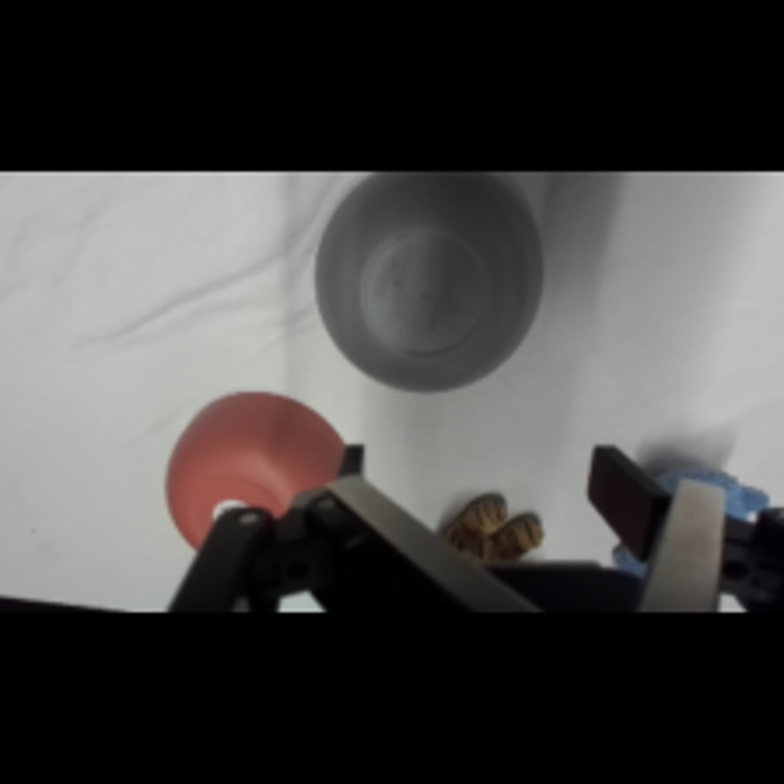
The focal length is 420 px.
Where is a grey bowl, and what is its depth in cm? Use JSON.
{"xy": [425, 281], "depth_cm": 27.6}
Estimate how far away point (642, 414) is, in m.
0.361
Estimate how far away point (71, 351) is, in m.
0.385
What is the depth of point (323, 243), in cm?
30.0
